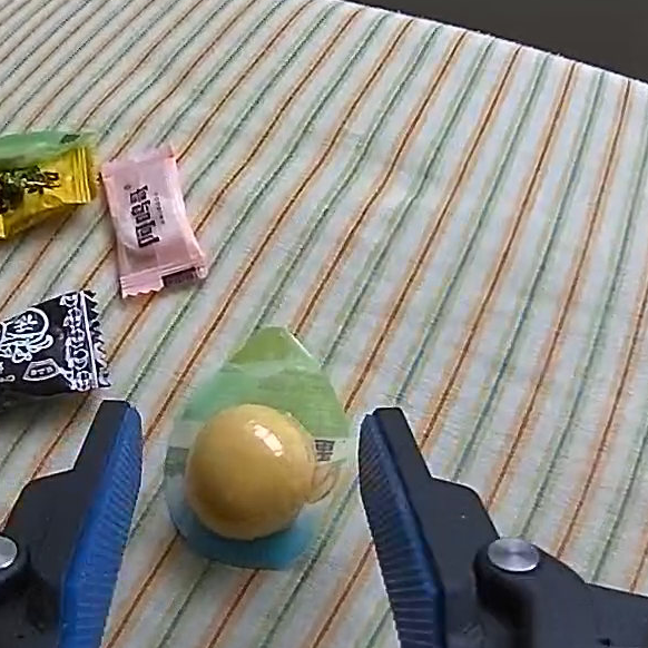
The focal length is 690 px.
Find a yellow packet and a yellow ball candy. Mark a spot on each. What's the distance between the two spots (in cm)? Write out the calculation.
Yellow packet: pixel (17, 183), depth: about 19.1 cm
Yellow ball candy: pixel (252, 469), depth: about 12.7 cm
Difference in the image plane: about 9.1 cm
Depth difference = 19.1 - 12.7 = 6.4 cm
Total distance = sqrt(difference in the image plane^2 + depth difference^2) = sqrt(9.1^2 + 6.4^2) = 11.1 cm
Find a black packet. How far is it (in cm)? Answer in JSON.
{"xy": [48, 347], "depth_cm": 16.0}
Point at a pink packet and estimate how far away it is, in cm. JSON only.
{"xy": [154, 237], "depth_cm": 17.9}
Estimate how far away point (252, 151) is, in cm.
19.6
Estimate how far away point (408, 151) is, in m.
0.19
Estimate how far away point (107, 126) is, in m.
0.21
